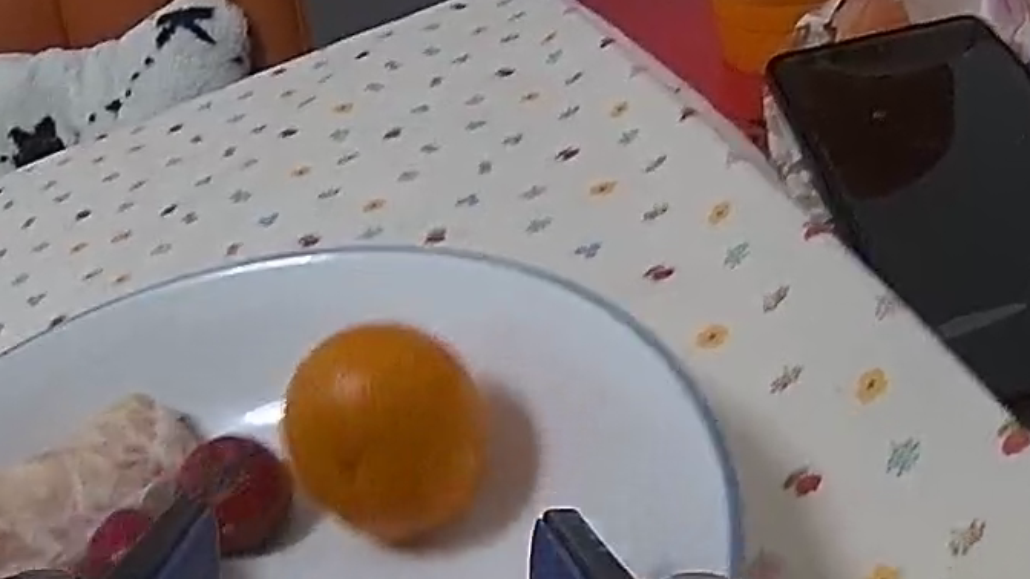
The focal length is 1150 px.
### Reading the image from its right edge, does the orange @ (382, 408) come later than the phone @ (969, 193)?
Yes

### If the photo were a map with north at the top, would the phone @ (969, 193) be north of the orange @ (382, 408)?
Yes

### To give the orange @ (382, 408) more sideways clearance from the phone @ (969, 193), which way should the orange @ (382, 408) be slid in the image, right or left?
Left

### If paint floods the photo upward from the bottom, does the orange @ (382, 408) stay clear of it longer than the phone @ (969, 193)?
No

